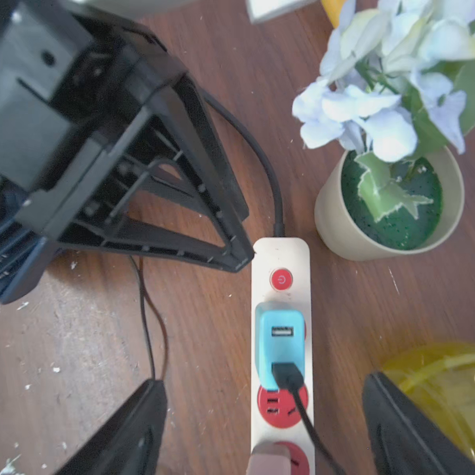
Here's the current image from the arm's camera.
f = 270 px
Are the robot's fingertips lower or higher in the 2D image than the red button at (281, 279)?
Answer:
lower
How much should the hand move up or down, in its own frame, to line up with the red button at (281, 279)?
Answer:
2.9 centimetres down
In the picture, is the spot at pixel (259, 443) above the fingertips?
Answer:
no
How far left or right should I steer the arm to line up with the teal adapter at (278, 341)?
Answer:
1.6 centimetres right
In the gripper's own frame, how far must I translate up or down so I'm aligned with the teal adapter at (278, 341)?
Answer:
4.4 centimetres down
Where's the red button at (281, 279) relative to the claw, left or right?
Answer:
right
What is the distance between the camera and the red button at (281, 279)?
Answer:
20.4 centimetres
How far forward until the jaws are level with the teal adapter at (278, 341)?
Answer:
6.3 centimetres
